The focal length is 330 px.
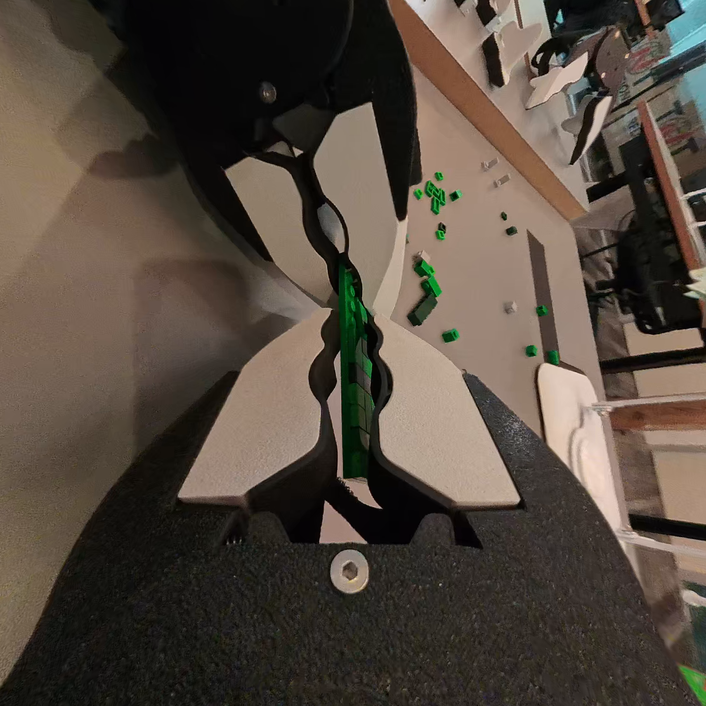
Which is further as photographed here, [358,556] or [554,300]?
[554,300]

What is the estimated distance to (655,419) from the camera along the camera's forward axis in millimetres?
1923

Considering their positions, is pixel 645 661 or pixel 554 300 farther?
pixel 554 300

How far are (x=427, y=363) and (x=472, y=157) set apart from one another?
38.4 cm

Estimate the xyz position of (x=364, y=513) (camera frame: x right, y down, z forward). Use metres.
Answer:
(0.006, 0.077, 0.164)

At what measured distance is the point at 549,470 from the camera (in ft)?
0.23

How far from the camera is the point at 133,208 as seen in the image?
149 millimetres

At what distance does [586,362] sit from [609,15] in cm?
303.8

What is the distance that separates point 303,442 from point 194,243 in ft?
0.44

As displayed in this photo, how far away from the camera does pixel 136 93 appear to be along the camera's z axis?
159mm

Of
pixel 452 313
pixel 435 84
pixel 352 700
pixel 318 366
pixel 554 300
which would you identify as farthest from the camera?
pixel 554 300

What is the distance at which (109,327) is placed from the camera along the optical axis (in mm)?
136

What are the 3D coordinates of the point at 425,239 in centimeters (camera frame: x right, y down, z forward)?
(6.4, -10.1, 28.8)

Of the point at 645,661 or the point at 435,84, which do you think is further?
the point at 435,84

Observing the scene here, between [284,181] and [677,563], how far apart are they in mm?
4081

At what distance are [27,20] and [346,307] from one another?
0.18m

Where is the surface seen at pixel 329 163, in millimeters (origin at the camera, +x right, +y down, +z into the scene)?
(-9, -70, 120)

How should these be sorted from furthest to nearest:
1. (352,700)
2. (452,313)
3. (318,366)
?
(452,313) → (318,366) → (352,700)

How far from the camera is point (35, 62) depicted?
0.445 feet

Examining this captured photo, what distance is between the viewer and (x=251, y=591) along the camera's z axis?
1.91 inches

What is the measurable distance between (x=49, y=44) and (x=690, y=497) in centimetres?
408.1

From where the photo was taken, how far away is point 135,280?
14.4 cm

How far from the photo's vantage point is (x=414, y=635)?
0.04 meters
